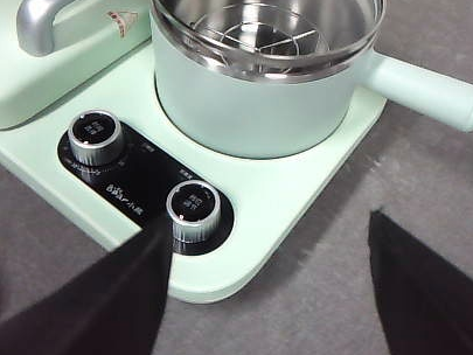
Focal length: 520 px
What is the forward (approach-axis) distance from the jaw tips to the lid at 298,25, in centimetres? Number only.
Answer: 29.9
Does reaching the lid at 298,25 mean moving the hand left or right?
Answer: right
